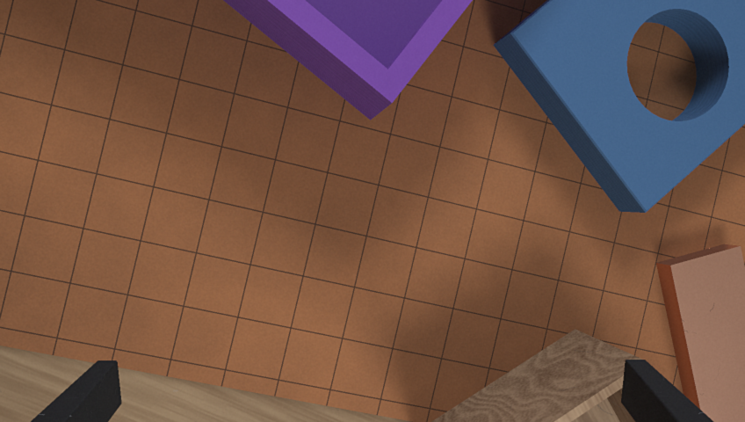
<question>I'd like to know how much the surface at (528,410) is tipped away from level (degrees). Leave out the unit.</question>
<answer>90</answer>
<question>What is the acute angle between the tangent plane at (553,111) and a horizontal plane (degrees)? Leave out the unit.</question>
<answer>90</answer>
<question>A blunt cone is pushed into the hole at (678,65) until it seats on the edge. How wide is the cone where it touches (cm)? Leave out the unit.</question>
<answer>3.7</answer>
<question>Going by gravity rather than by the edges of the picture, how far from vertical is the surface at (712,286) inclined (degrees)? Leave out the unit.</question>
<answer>90</answer>
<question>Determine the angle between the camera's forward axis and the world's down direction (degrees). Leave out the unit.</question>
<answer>9</answer>
